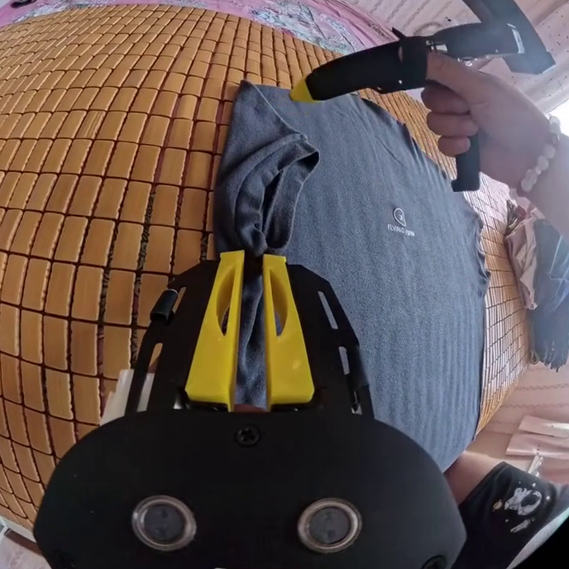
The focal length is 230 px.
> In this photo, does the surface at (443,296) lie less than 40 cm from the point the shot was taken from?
yes
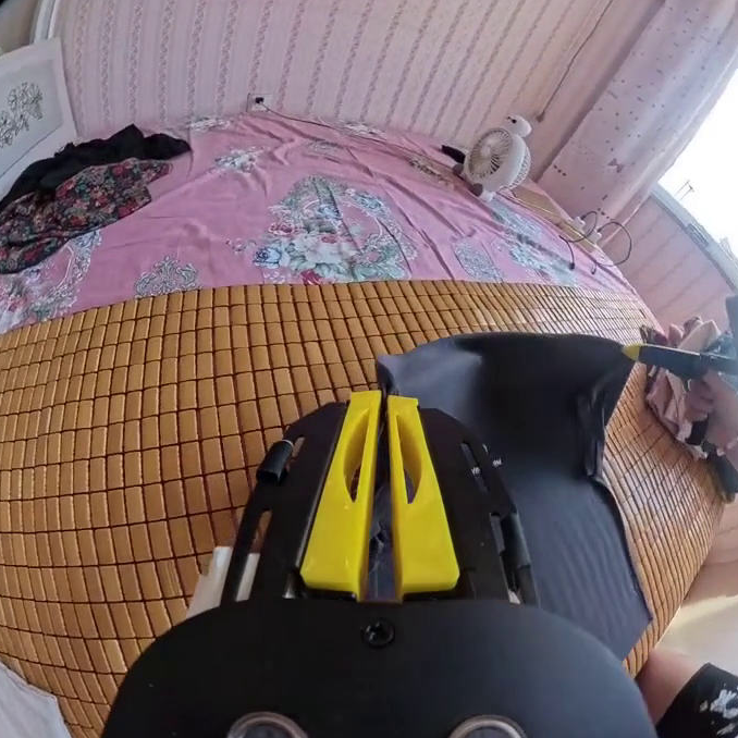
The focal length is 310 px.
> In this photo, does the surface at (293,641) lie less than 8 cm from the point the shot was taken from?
yes
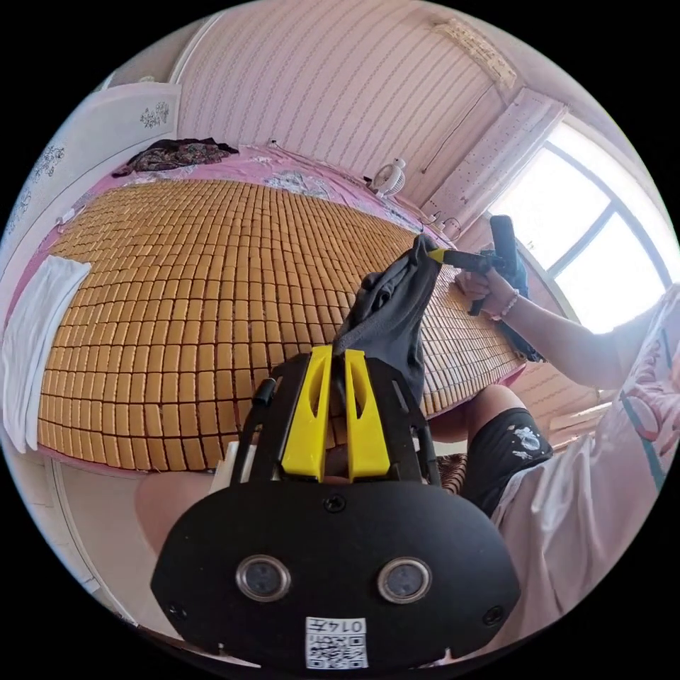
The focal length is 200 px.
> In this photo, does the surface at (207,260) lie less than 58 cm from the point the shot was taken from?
yes
